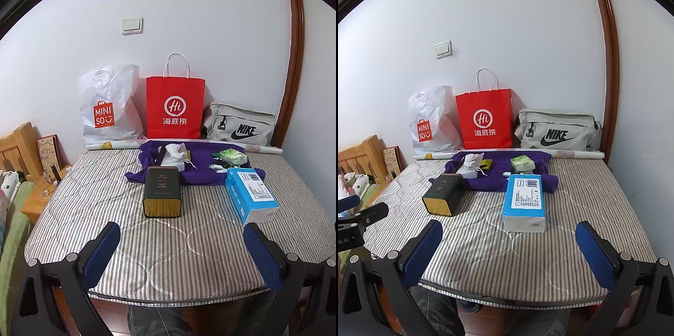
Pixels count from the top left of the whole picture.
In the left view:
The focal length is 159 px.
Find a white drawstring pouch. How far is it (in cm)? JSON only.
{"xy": [174, 154], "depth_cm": 45.2}
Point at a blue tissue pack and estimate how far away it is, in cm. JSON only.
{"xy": [251, 196], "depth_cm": 33.9}
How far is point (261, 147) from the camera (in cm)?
65.1
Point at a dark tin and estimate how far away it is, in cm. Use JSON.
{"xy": [162, 192], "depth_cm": 32.7}
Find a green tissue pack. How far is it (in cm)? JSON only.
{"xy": [232, 156], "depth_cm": 45.7}
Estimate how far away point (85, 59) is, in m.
0.46
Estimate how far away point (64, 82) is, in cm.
50.1
